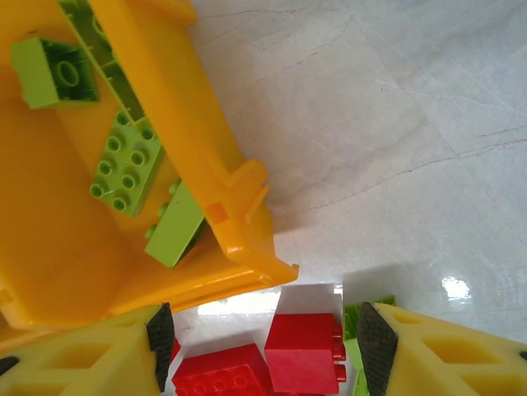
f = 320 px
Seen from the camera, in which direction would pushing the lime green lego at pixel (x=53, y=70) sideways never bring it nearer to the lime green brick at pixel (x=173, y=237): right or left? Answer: Left.
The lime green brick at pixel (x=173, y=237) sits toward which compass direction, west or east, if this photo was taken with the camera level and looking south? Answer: East.
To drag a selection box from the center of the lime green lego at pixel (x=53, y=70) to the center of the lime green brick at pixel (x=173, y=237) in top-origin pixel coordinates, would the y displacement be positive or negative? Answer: Positive.
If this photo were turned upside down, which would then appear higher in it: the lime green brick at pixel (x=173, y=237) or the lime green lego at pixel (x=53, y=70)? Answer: The lime green brick.
